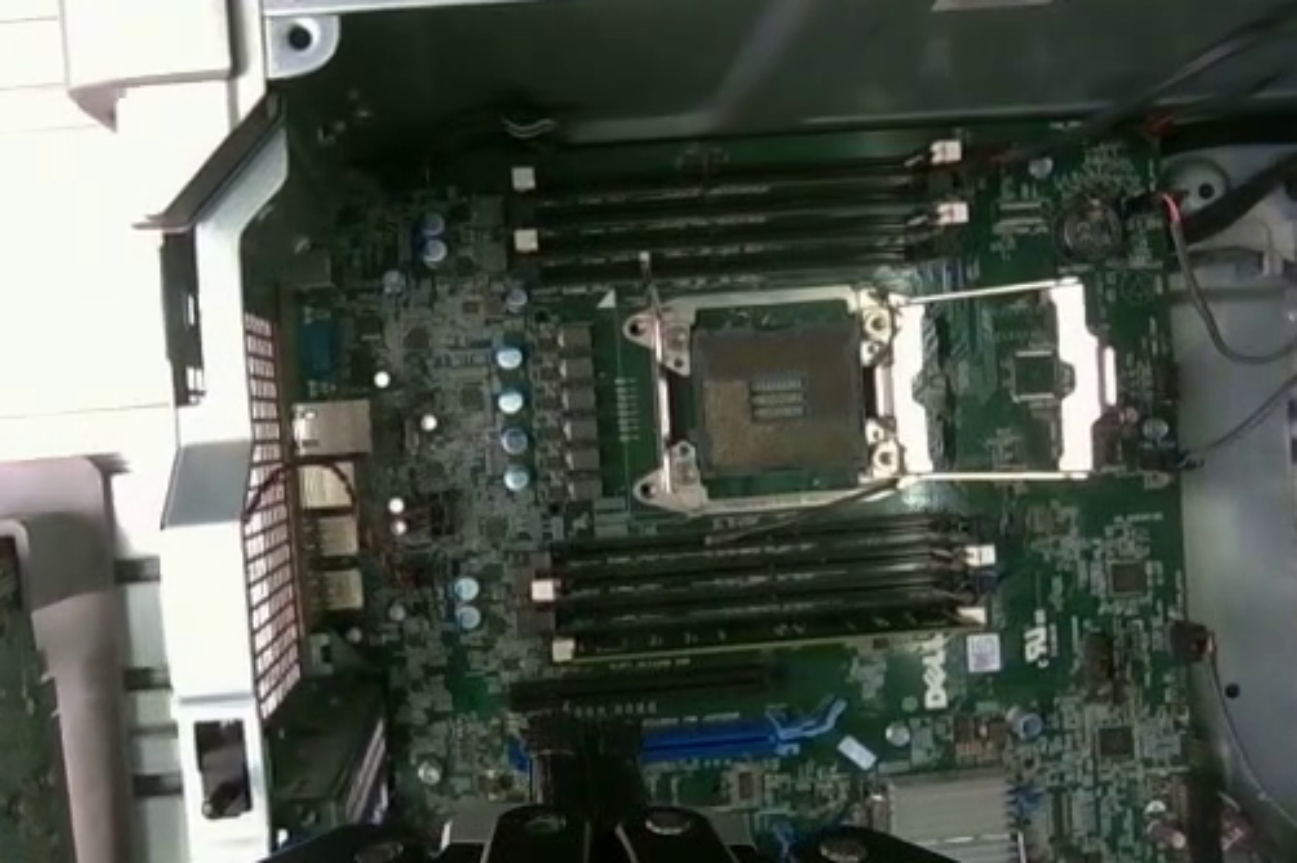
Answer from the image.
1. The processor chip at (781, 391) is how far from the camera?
352 mm.
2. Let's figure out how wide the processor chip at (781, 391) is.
57 mm.
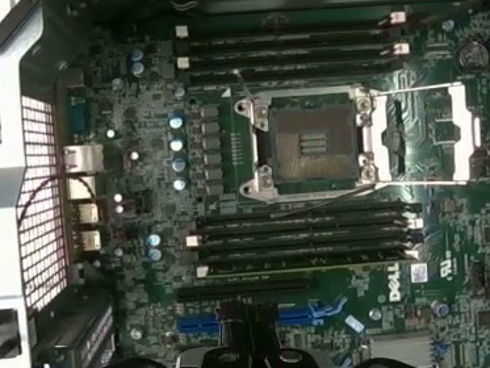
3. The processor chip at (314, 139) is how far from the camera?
352 mm.
